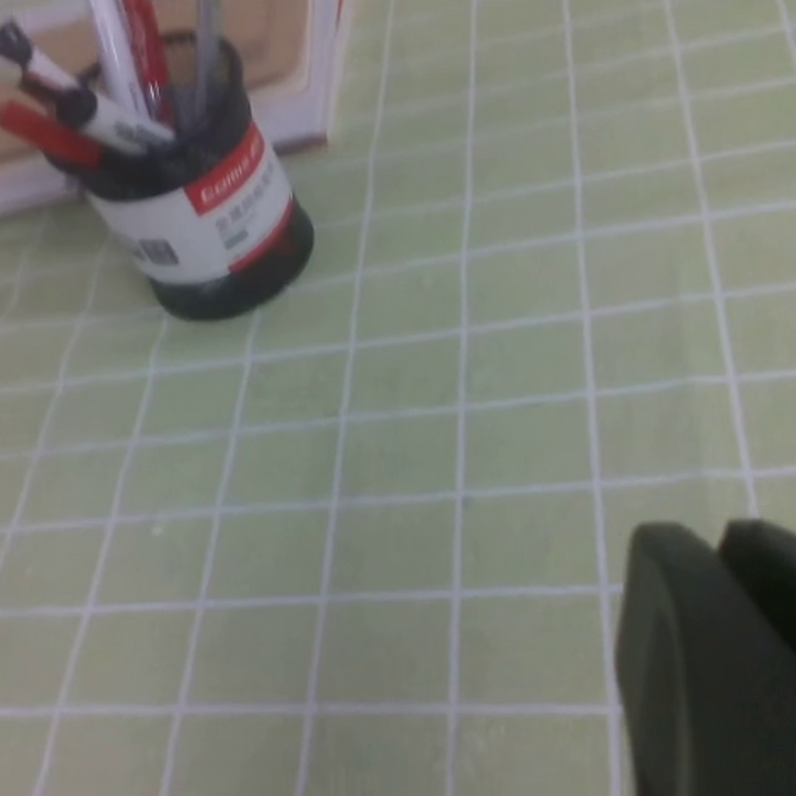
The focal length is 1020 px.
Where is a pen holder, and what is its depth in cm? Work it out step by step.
Location: (203, 208)
Edge pixels: (131, 251), (272, 152)
Span in the image = √((272 − 131)² + (251 − 152)²) = 172 px
Physical span ≈ 7.5 cm
Distance from the camera = focal length × physical span ÷ span in the image = 1020 × 7.5 ÷ 172 = 44.5 cm
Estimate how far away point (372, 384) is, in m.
0.413
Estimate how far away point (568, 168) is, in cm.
45.0
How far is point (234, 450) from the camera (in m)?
0.417
